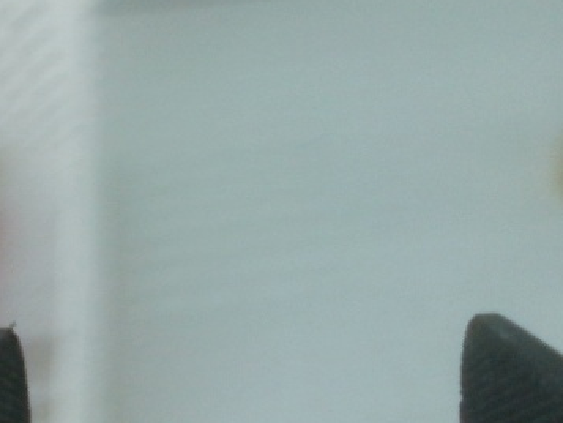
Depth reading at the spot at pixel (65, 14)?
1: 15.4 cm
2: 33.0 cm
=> 2
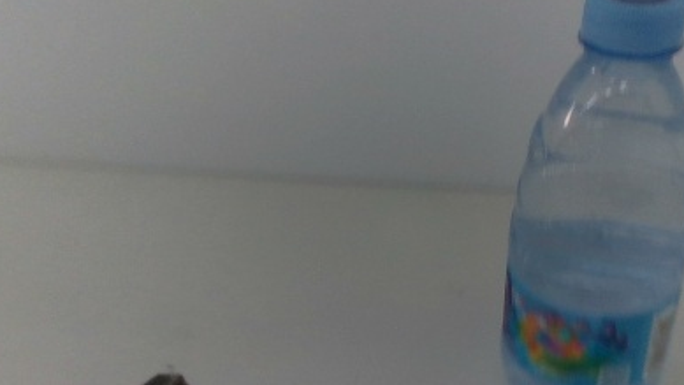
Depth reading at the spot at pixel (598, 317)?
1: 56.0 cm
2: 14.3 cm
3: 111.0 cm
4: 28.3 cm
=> 4
